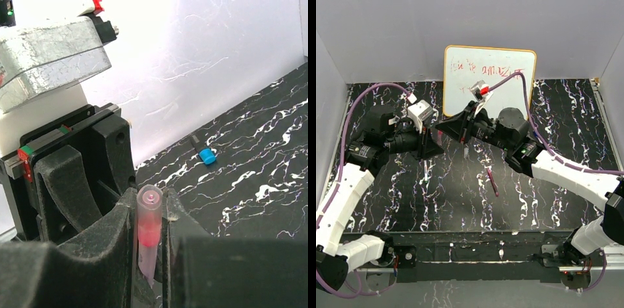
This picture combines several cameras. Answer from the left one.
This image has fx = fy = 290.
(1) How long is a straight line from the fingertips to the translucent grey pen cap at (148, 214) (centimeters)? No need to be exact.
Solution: 2cm
